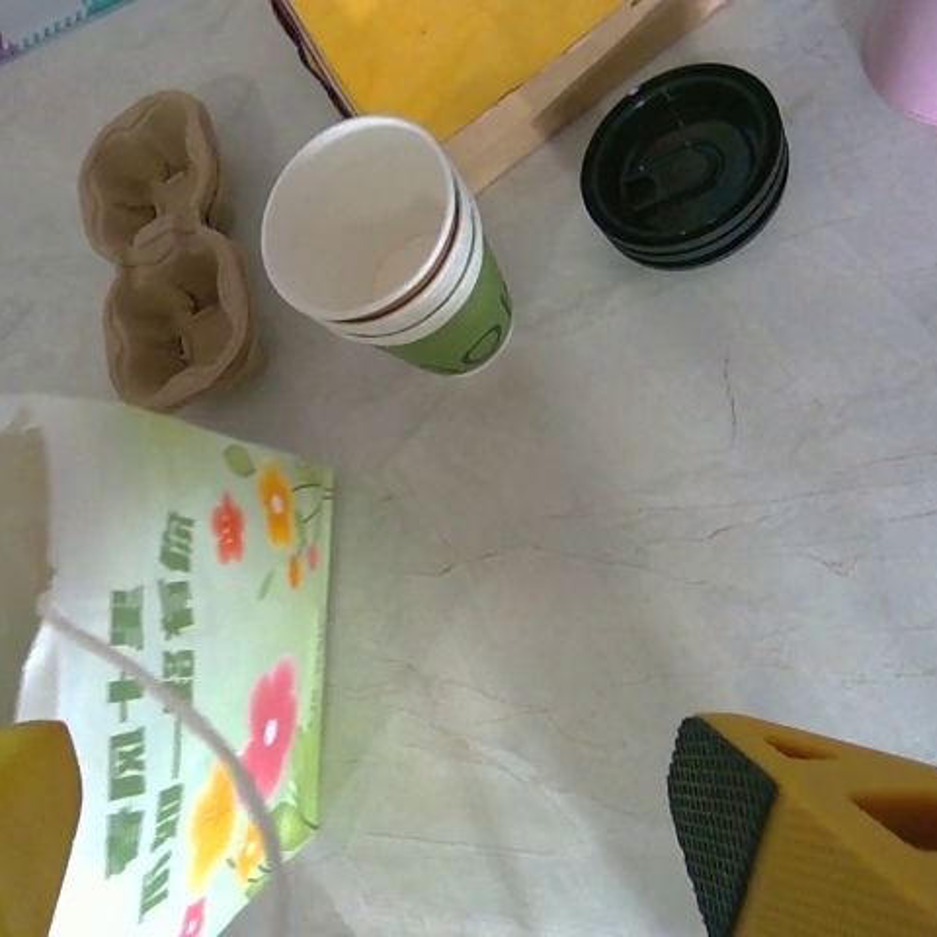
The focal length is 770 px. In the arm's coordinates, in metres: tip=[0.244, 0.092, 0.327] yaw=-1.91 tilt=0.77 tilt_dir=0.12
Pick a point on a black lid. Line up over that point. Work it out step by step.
Black lid: at (688, 161)
Going straight down, the gripper lands at: (634, 666)
Gap right in the picture ≈ 0.049 m
Gap up in the picture ≈ 0.240 m
Picture right, in the arm's axes = (cos(yaw), sin(yaw)) = (cos(-1.91), sin(-1.91)) = (-0.333, -0.943)
Picture up, in the arm's axes = (-sin(yaw), cos(yaw)) = (0.943, -0.333)
Move = gap right × picture right + gap up × picture up = 0.049 × (-0.333, -0.943) + 0.240 × (0.943, -0.333) = (0.210, -0.126) m
Goal = tip + move = (0.244, 0.092) + (0.210, -0.126) = (0.454, -0.034) m
Length of the move = √(0.210² + (-0.126)²) = 0.245 m
Already lined up (within 0.02 m)? 0.245 ≥ 0.02, so no
